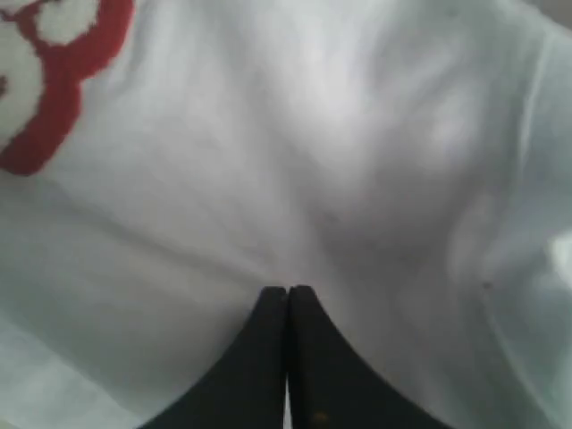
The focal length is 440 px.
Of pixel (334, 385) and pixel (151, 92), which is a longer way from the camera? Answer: Pixel (151, 92)
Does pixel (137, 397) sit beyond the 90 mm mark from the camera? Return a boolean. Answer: True
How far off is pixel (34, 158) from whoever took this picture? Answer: About 139 mm
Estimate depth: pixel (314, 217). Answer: About 138 mm
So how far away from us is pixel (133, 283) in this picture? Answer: About 138 mm
